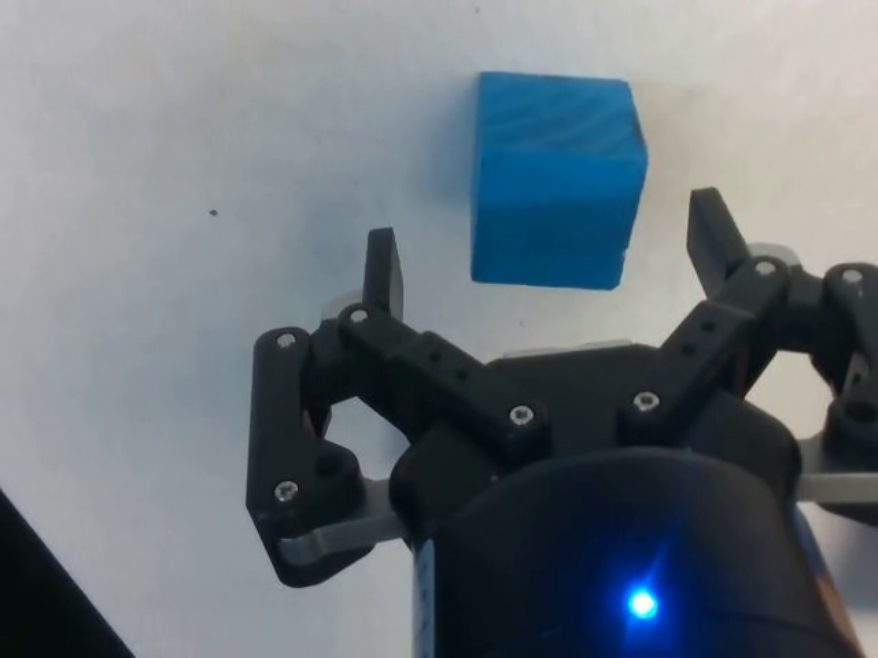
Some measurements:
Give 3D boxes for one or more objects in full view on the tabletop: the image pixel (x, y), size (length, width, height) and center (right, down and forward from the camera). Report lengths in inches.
- blue wooden cube: [561, 162], [1.9, 1.8, 2.0], [1.4, -2.0, 10.6] in

